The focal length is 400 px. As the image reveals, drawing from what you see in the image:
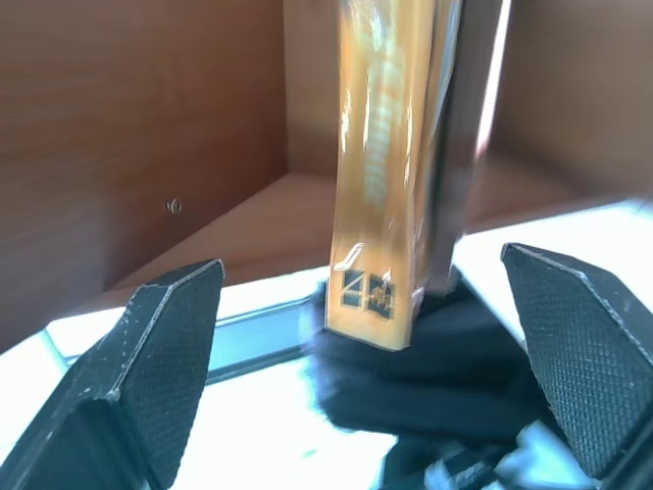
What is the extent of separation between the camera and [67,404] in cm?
5.7

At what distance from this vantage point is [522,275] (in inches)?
3.77

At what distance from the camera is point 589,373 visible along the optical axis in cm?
7.1

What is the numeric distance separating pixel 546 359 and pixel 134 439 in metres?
0.081

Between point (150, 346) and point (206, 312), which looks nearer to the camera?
point (150, 346)

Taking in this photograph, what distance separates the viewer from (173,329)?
0.243 feet

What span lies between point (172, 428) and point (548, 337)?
0.077m

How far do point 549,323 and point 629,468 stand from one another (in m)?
0.028

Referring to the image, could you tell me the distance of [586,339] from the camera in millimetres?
72

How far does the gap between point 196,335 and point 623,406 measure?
0.078 m

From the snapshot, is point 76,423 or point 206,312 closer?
point 76,423

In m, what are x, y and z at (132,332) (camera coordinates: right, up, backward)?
(-0.032, -0.014, -0.067)

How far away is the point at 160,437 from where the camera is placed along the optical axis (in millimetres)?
68

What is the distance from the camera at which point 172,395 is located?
0.240 feet

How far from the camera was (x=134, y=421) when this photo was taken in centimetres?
6.2

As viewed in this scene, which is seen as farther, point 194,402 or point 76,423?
point 194,402

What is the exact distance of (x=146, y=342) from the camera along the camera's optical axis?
6.5 centimetres

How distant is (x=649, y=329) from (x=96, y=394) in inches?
3.42

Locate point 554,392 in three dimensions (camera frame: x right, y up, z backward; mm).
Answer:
(47, -30, -82)

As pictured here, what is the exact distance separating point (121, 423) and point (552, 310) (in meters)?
0.083

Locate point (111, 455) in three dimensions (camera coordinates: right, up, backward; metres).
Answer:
(-0.033, -0.032, -0.060)
